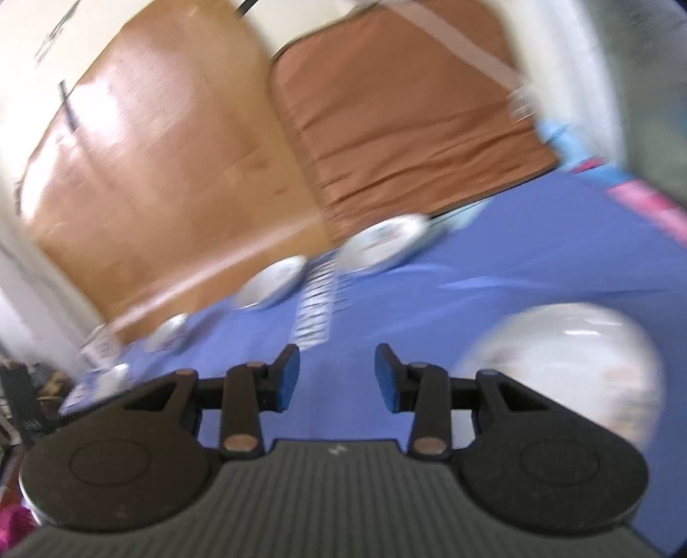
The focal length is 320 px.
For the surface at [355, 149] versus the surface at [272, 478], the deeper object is the surface at [355, 149].
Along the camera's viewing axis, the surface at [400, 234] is 40.3 cm out.
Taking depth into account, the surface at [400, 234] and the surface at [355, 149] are 15.9 cm apart.
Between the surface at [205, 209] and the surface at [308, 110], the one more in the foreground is the surface at [308, 110].
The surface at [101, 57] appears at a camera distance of 37.0 cm.
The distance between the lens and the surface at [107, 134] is 46.2 cm.
